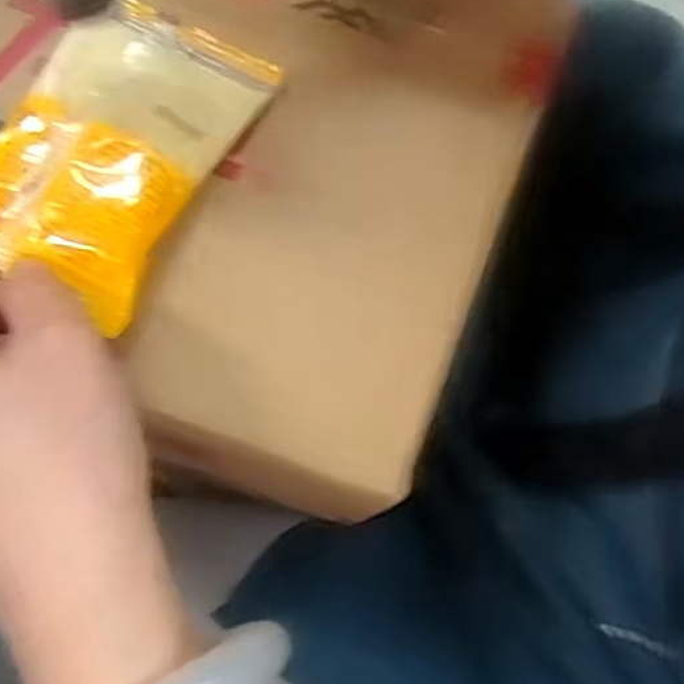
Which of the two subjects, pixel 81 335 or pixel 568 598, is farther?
pixel 568 598

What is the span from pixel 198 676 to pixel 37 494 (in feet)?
0.18

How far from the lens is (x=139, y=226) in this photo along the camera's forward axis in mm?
263

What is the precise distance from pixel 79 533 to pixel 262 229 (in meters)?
0.13

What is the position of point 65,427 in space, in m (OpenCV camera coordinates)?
(-0.066, 0.021, 0.197)

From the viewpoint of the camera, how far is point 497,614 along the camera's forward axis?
406 mm

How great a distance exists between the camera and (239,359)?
27.1 cm

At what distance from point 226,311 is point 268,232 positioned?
0.103 feet

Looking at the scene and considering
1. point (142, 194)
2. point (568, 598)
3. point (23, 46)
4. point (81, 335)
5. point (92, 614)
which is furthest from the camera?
point (568, 598)

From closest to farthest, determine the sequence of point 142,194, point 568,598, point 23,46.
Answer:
point 142,194, point 23,46, point 568,598

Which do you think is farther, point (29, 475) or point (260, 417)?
point (260, 417)

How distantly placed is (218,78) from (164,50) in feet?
0.07

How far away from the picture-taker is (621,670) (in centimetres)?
38.6

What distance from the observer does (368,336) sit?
27.8cm

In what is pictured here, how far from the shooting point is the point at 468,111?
293 millimetres

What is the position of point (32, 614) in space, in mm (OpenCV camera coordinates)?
(-71, 62, 188)

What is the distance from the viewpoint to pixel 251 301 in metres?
0.28

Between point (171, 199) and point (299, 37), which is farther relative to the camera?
point (299, 37)

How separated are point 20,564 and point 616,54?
0.45 m

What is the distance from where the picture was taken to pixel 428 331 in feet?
0.92

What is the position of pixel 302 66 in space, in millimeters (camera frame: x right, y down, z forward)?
(-14, -98, 294)

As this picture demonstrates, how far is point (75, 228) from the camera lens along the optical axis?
0.26 m

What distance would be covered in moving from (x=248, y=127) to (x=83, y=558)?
0.529ft
